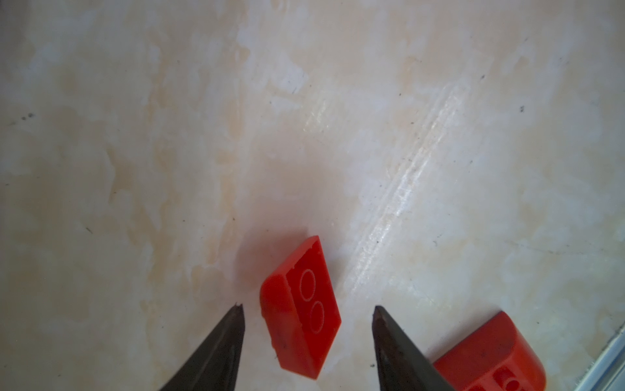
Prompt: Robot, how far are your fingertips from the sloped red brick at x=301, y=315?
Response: 0.6 centimetres.

